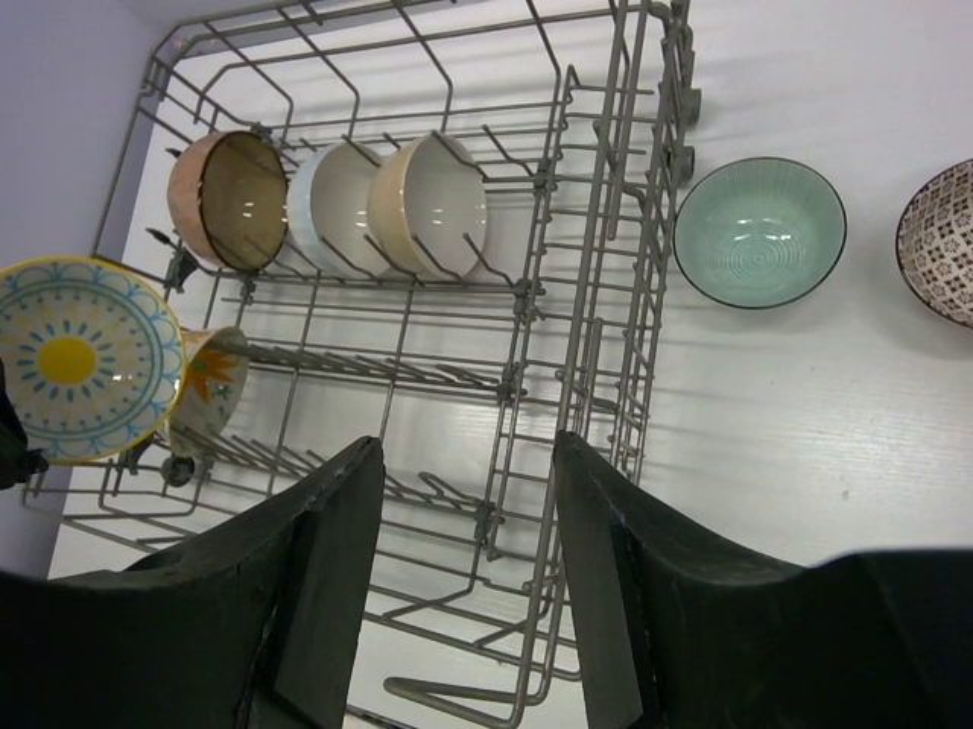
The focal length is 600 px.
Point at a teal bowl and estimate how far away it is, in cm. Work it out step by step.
Position in the image: (757, 231)
Opposite edges: (760, 157), (760, 309)
Apparent size = 309 - 157 = 152 px
Physical size ≈ 10.9 cm
Distance from the camera = focal length × physical size / apparent size = 600 × 10.9 / 152 = 43.0 cm
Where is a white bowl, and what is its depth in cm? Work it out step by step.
Position in the image: (338, 205)
Opposite edges: (331, 144), (341, 277)
Apparent size = √((341 - 331)² + (277 - 144)²) = 133 px
Physical size ≈ 11.1 cm
Distance from the camera = focal length × physical size / apparent size = 600 × 11.1 / 133 = 50.1 cm
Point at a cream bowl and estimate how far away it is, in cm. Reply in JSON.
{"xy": [434, 205], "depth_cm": 49.5}
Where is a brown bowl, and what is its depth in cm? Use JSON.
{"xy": [228, 198], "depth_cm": 57.2}
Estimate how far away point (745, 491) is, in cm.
43.7
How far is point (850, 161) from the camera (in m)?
0.452
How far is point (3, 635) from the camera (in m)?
0.038
